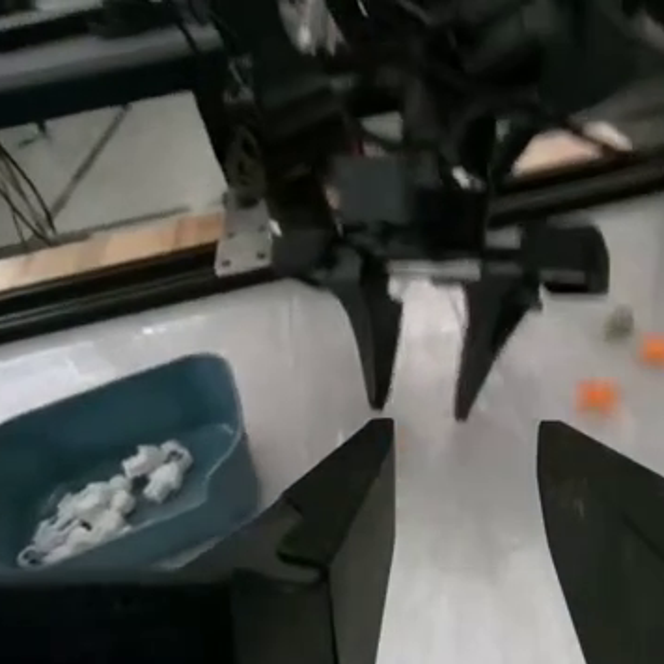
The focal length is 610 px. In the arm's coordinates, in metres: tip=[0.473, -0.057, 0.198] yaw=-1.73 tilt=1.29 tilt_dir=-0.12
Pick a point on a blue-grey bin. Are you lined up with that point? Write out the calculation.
Blue-grey bin: pixel (58, 448)
Going straight down, the gripper lands: below the image
Offset right in the image ≈ -0.259 m
Offset up in the image ≈ 0.183 m
Image right, in the arm's axes = (cos(yaw), sin(yaw)) = (cos(-1.73), sin(-1.73)) = (-0.159, -0.987)
Image up, in the arm's axes = (-sin(yaw), cos(yaw)) = (0.987, -0.159)
Move = offset right * image right + offset up * image up = -0.259 * (-0.159, -0.987) + 0.183 * (0.987, -0.159) = (0.222, 0.227) m
Goal = tip + move = (0.473, -0.057) + (0.222, 0.227) = (0.695, 0.170) m
Distance to move = sqrt(0.222^2 + 0.227^2) = 0.318 m
Lined up (within 0.02 m)? 0.318 >= 0.02, so no
